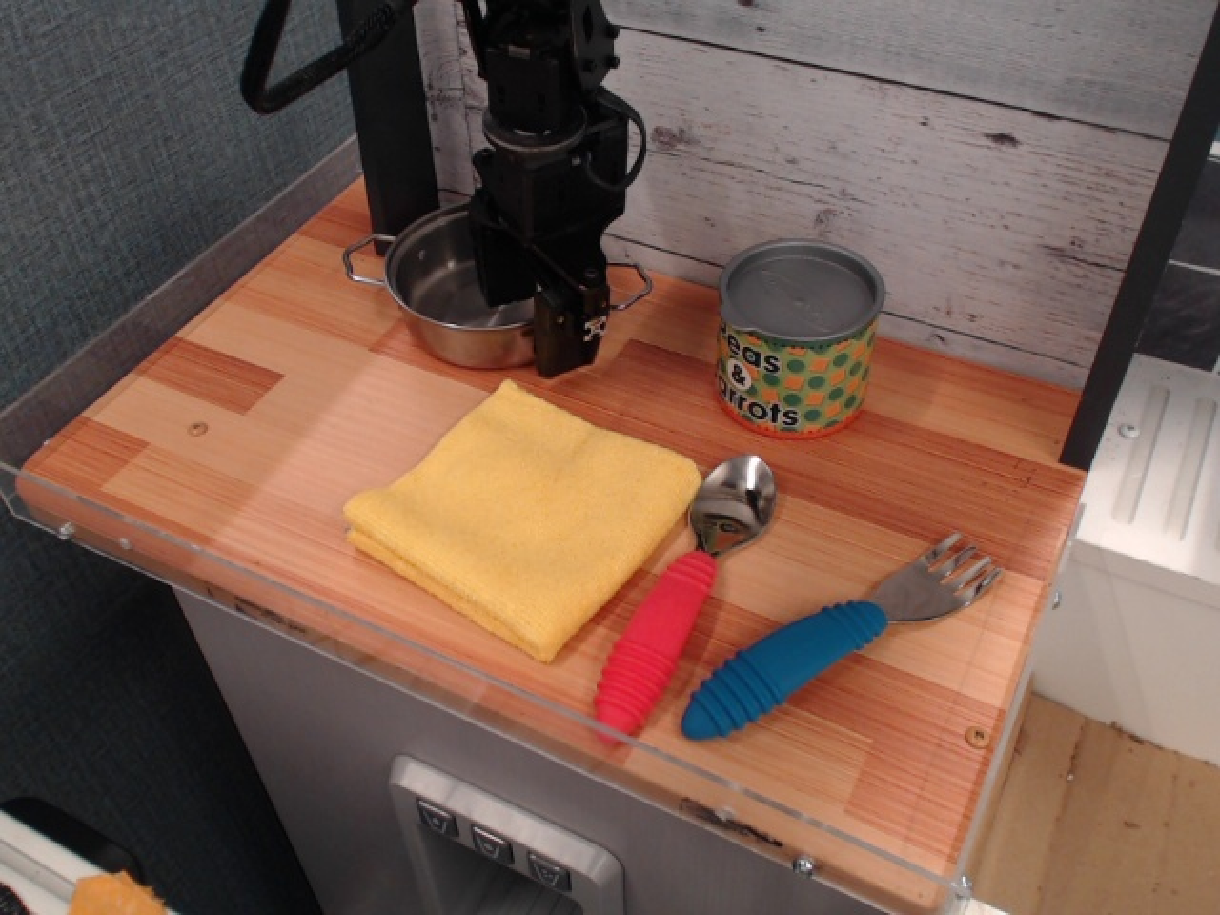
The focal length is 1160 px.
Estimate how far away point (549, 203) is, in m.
0.46
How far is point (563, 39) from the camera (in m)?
0.42
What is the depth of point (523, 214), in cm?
46.0
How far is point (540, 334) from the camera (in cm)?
48.4
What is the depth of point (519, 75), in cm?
41.9
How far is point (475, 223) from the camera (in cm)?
50.4
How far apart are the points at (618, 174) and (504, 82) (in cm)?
6.4
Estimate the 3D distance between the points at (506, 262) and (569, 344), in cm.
5.6
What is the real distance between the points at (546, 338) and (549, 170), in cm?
7.0
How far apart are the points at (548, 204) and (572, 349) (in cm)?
6.8
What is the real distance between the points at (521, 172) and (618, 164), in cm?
4.2
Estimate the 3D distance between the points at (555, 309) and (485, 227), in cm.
6.5
